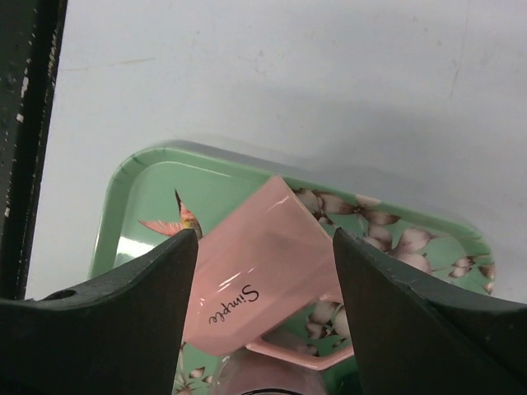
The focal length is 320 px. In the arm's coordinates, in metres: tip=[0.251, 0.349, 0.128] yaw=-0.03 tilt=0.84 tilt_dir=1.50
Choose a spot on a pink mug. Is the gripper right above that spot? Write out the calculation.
Pink mug: pixel (266, 263)
Where the gripper would land: (263, 227)
Offset right in the image ≈ 0.002 m
Offset up in the image ≈ -0.020 m
Image right, in the arm's axes = (cos(yaw), sin(yaw)) = (cos(-0.03), sin(-0.03)) = (1.000, -0.030)
Image up, in the arm's axes = (-sin(yaw), cos(yaw)) = (0.030, 1.000)
Move = offset right × image right + offset up × image up = 0.002 × (1.000, -0.030) + (-0.020) × (0.030, 1.000) = (0.001, -0.020) m
Goal = tip + move = (0.251, 0.349) + (0.001, -0.020) = (0.252, 0.329) m
Distance to move = √(0.001² + (-0.020)²) = 0.02002 m
Lined up (within 0.02 m)? 0.02002 ≥ 0.02, so no
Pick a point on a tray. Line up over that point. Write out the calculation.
Tray: pixel (211, 185)
Where the gripper would land: (263, 227)
Offset right in the image ≈ -0.039 m
Offset up in the image ≈ 0.023 m
Image right, in the arm's axes = (cos(yaw), sin(yaw)) = (cos(-0.03), sin(-0.03)) = (1.000, -0.030)
Image up, in the arm's axes = (-sin(yaw), cos(yaw)) = (0.030, 1.000)
Move = offset right × image right + offset up × image up = -0.039 × (1.000, -0.030) + 0.023 × (0.030, 1.000) = (-0.038, 0.024) m
Goal = tip + move = (0.251, 0.349) + (-0.038, 0.024) = (0.213, 0.373) m
Distance to move = √((-0.038)² + 0.024²) = 0.045 m
Lined up to begin with (within 0.02 m)? 0.045 ≥ 0.02, so no
